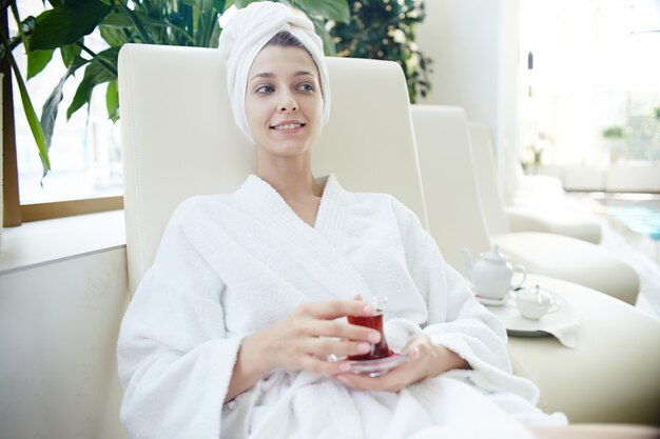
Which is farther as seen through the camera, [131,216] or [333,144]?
[333,144]

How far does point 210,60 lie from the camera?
132 centimetres

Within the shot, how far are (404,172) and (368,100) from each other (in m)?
0.23

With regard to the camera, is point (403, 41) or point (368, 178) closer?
point (368, 178)

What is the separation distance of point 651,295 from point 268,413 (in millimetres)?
3417

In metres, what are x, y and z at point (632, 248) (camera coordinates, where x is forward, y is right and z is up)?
(4.97, 2.77, -0.27)

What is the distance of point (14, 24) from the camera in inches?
66.9

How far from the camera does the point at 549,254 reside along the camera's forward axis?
7.50 feet

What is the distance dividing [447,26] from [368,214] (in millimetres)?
2449

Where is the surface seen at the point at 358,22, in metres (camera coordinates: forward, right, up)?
(3.33, 0.18, 1.21)

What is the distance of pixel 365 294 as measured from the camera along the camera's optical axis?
3.56 ft

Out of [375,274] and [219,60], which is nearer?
[375,274]

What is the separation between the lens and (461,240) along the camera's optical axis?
2.25 metres

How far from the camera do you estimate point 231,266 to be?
40.2 inches

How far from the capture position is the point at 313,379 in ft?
3.05

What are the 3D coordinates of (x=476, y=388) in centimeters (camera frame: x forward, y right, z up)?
(98, 26, -31)

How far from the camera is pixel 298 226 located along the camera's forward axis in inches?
43.9

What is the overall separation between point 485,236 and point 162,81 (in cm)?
153

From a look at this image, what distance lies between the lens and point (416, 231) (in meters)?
1.25

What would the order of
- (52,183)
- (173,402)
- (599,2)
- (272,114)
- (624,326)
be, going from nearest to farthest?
(173,402) < (272,114) < (624,326) < (52,183) < (599,2)

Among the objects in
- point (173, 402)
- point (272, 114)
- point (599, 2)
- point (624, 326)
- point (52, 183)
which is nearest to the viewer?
point (173, 402)

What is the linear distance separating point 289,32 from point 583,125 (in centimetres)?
1074

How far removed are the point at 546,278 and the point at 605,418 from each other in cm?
73
